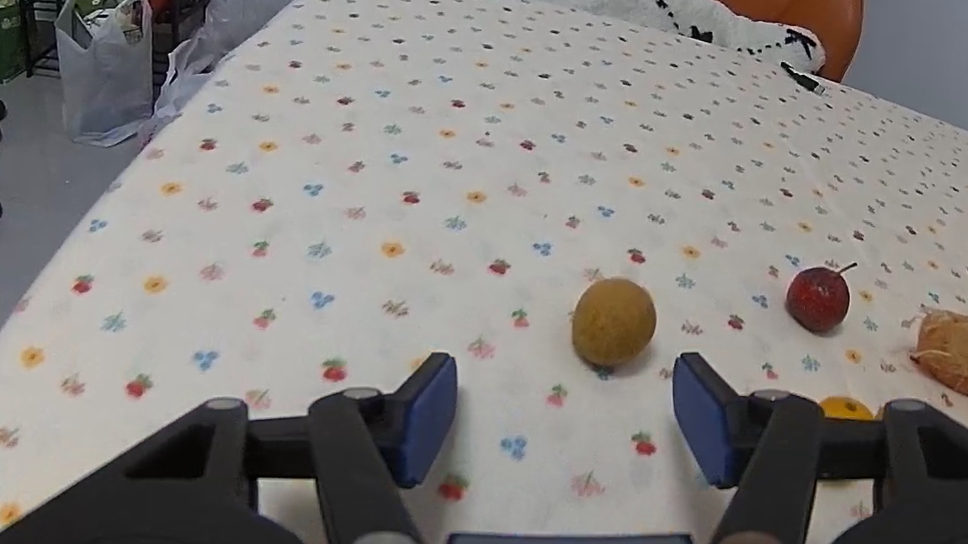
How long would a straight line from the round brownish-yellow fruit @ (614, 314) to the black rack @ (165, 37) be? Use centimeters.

174.0cm

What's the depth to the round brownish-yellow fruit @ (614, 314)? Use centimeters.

18.5cm

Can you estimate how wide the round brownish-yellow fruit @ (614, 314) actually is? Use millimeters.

26mm

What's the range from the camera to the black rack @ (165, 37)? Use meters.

1.408m

